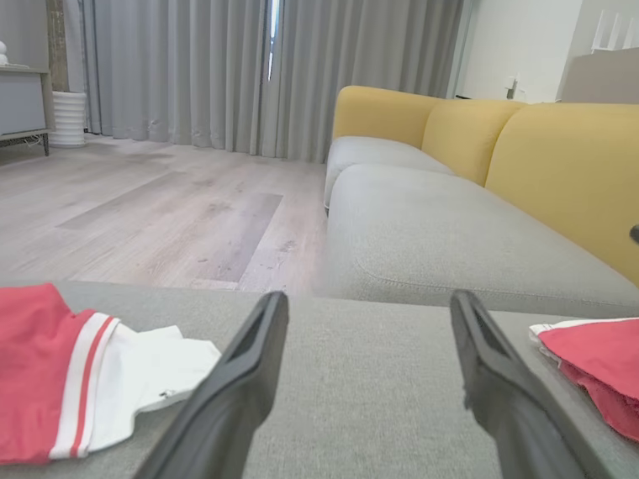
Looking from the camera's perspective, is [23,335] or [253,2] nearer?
[23,335]

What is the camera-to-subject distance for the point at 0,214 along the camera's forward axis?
66.16 inches

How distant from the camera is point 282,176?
2.941 m

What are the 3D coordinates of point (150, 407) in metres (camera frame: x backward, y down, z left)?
(-0.241, 0.097, 0.097)

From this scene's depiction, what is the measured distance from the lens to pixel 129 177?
7.961ft

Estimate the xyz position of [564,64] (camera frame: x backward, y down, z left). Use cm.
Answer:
(-169.3, -75.6, -104.7)

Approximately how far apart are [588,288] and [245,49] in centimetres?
344.7

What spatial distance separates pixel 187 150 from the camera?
351.6cm

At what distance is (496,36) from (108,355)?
2873mm

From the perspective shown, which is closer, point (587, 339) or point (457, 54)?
point (587, 339)

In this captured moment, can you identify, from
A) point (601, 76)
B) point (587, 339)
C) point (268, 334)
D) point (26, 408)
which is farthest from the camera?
point (601, 76)

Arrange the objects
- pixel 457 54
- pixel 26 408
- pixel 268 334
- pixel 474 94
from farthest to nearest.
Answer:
1. pixel 457 54
2. pixel 474 94
3. pixel 26 408
4. pixel 268 334

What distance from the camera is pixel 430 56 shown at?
346.5cm

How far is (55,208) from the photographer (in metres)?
1.812

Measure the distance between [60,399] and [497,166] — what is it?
158.7cm

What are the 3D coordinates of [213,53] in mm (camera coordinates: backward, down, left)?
(-3516, -1494, 836)

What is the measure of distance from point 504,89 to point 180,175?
1965 mm

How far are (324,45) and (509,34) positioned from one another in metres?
1.598

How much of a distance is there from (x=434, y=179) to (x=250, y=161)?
2.235 metres

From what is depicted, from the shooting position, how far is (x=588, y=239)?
0.912 metres

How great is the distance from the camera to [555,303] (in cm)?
61.7

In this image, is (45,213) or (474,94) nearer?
(45,213)

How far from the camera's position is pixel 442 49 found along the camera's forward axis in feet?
11.315
